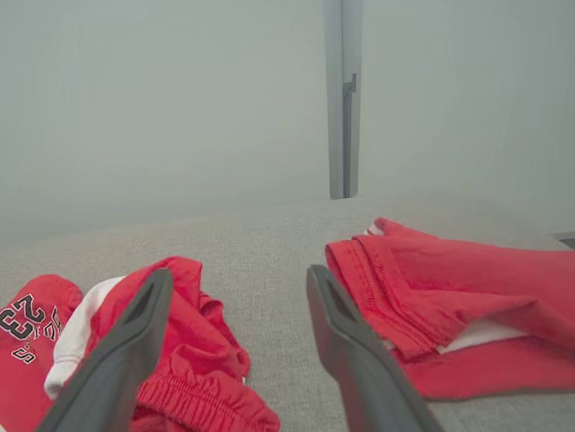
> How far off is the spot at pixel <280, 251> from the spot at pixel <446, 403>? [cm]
20.5 cm
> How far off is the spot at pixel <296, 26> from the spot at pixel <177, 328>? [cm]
65.9 cm
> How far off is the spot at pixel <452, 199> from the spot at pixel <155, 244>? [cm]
40.3 cm
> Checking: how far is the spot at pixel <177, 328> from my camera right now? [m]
0.203 m
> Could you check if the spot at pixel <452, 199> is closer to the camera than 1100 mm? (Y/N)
Y
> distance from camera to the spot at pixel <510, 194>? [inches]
34.9 in
